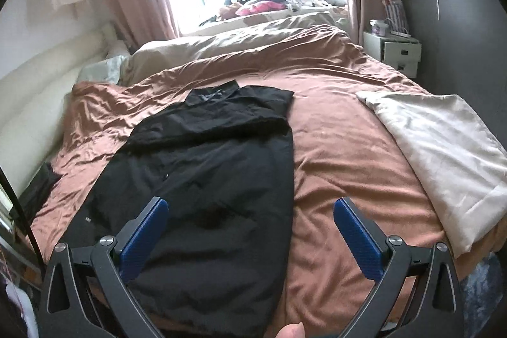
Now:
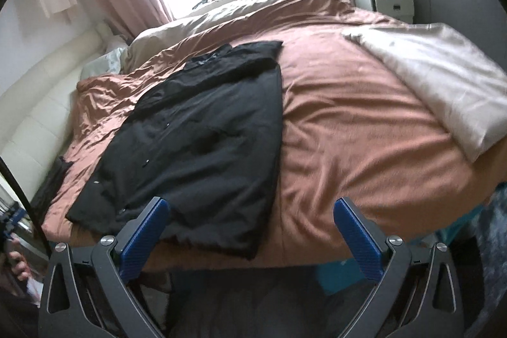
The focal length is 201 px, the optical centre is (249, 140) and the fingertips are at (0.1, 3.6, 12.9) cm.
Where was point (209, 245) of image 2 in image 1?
[223, 333]
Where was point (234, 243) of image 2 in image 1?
[246, 333]
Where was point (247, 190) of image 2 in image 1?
[257, 287]
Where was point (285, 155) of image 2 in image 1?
[294, 246]
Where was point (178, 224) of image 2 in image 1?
[191, 308]
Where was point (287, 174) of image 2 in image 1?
[293, 267]
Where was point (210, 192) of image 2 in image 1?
[219, 280]
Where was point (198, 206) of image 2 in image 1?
[208, 295]
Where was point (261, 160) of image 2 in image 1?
[272, 255]
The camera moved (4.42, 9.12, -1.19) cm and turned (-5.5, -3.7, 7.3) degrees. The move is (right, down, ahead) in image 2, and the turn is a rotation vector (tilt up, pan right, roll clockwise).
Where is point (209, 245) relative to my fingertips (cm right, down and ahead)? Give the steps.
Same point in image 1: (223, 333)
Lens distortion: too large to triangulate
Depth by eye: about 17.5 cm
Right of the camera: about -4.0 cm
Down from the camera: about 10.3 cm
Offset = (right, down, depth) - fingertips = (-4.0, 10.3, 17.5) - (0.1, 3.6, 12.9) = (-4.1, 6.7, 4.6) cm
Would the fingertips close on that exact spot? no
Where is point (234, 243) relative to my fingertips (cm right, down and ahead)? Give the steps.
Same point in image 1: (246, 333)
Lens distortion: too large to triangulate
Depth by eye: about 17.1 cm
Right of the camera: about -1.4 cm
Down from the camera: about 9.7 cm
Offset = (right, down, depth) - fingertips = (-1.4, 9.7, 17.1) - (0.1, 3.6, 12.9) = (-1.5, 6.1, 4.2) cm
Would the fingertips close on that exact spot? no
